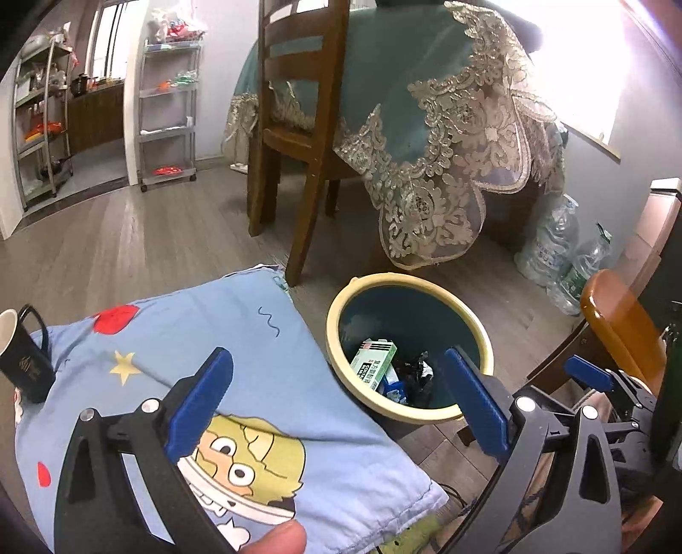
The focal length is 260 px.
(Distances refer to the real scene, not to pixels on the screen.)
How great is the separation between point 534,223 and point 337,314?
131.0 cm

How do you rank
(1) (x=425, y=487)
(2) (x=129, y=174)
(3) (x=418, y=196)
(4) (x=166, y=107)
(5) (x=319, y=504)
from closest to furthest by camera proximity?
(5) (x=319, y=504) → (1) (x=425, y=487) → (3) (x=418, y=196) → (4) (x=166, y=107) → (2) (x=129, y=174)

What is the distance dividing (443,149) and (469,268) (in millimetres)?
866

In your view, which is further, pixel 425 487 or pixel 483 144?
pixel 483 144

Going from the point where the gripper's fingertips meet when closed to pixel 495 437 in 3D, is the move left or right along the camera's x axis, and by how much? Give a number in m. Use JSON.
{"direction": "right", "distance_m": 0.050}

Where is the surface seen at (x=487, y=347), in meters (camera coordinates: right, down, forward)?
(0.234, 0.106, 0.353)

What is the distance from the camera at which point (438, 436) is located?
18.90 inches

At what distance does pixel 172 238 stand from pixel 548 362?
1331 millimetres

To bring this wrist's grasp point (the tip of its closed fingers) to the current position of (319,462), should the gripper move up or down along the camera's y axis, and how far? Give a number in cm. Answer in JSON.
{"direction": "down", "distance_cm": 15.9}

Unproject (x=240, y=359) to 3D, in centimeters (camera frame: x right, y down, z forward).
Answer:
(-12.4, 10.2, 30.7)

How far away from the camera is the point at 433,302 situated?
448mm

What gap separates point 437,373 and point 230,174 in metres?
1.500

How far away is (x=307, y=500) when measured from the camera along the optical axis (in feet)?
0.628

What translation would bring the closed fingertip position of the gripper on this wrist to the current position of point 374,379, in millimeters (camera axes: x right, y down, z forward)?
(63, 138, 298)

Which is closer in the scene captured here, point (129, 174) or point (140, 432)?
point (140, 432)

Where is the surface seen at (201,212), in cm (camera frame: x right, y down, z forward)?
(-59.7, -29.1, 101.3)

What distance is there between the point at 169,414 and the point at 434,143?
1.309ft

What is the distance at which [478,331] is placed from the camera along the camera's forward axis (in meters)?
0.380

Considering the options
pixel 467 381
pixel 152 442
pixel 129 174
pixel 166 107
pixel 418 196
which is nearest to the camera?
pixel 152 442

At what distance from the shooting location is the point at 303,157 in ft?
1.899

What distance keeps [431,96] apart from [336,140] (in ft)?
0.843

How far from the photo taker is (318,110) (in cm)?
47.4

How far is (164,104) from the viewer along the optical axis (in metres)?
0.984

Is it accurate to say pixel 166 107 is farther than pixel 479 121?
Yes

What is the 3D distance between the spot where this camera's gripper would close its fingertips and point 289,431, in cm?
17.9

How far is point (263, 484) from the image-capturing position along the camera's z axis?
196mm

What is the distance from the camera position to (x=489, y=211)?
1375mm
